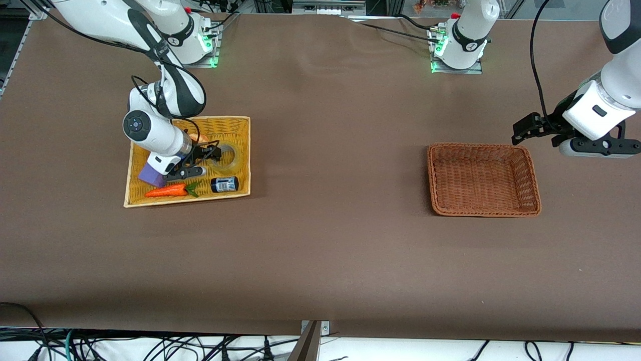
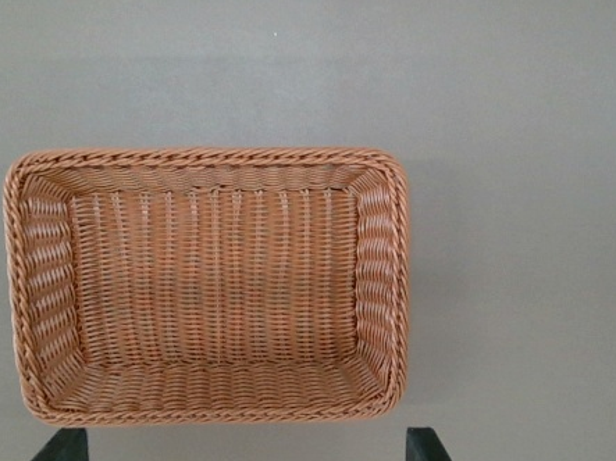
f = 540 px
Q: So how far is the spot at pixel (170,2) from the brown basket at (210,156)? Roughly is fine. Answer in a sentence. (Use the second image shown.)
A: It comes to 161 mm.
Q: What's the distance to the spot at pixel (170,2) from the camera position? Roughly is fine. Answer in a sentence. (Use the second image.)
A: It's 484 mm away.
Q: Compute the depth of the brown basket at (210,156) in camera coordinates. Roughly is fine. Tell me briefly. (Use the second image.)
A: 436 mm, roughly.
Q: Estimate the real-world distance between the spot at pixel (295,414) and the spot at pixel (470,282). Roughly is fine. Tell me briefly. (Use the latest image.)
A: Just about 224 mm.
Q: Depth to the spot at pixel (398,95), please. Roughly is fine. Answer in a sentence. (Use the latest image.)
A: The camera is 516 mm from the spot at pixel (398,95).
